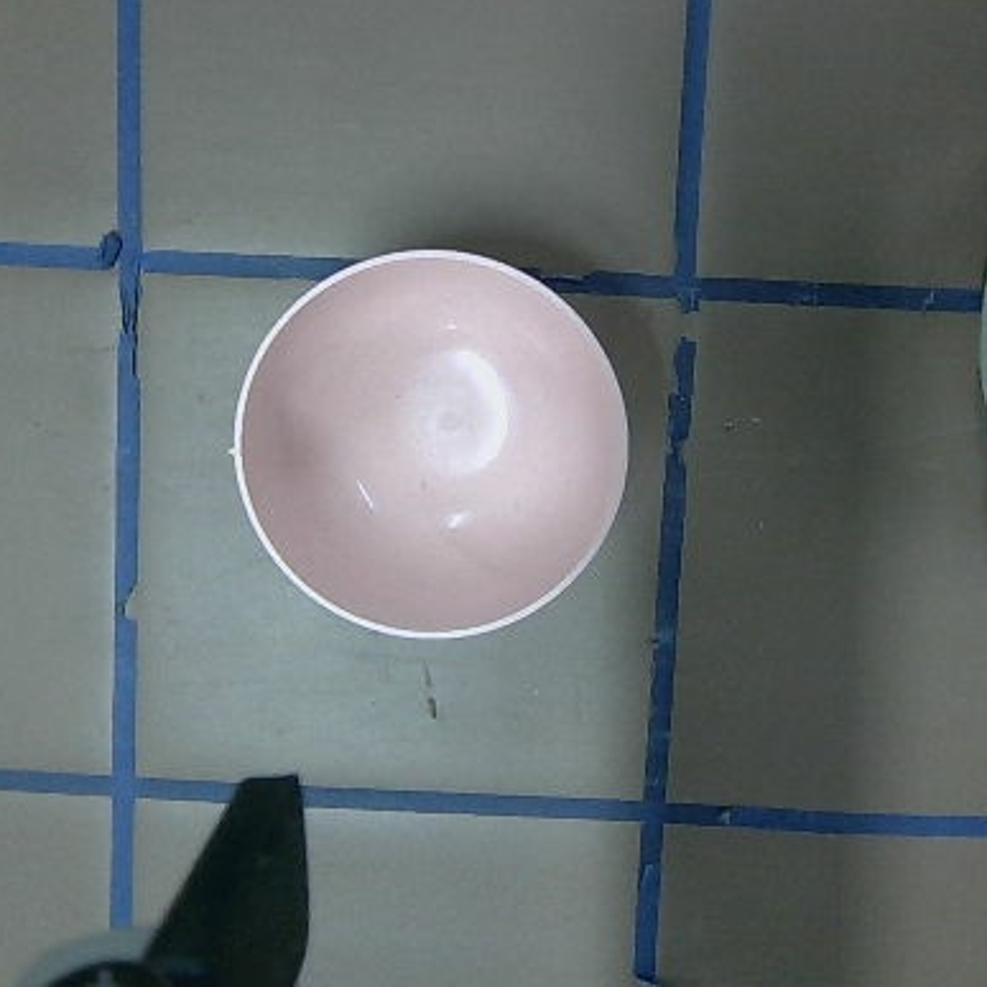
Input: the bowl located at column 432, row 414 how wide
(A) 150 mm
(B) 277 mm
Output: A
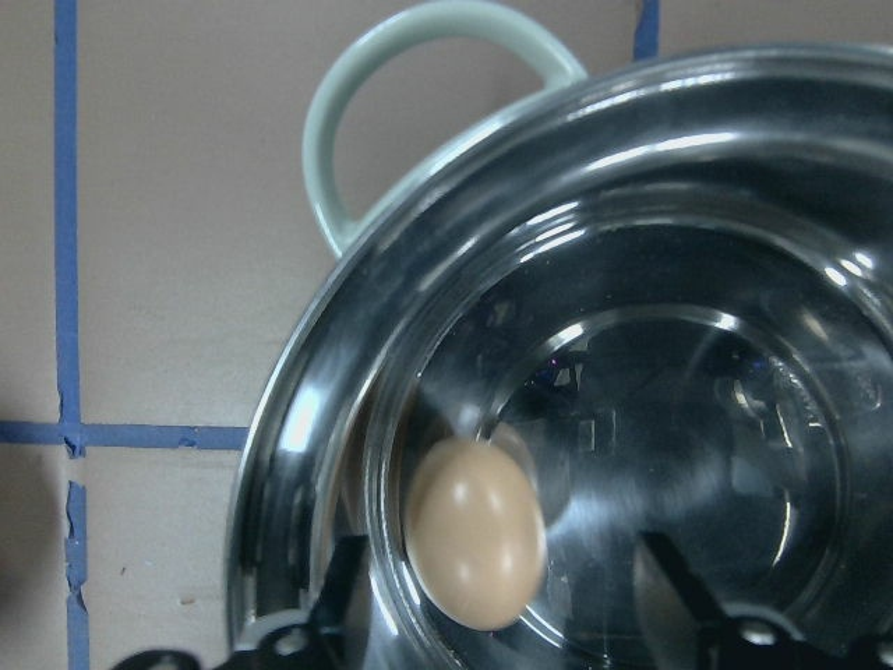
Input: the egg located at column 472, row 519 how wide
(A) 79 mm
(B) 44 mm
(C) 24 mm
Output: B
